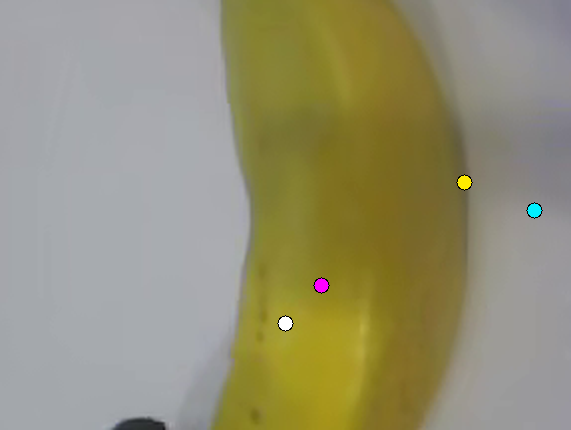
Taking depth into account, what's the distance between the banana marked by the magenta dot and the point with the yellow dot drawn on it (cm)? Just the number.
3.6
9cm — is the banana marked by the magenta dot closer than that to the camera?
Nope
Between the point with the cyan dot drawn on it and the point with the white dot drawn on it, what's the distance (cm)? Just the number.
4.9
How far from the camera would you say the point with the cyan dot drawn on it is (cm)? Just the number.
17.1
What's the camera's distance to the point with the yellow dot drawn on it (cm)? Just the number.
17.5
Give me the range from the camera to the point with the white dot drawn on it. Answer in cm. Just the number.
16.3
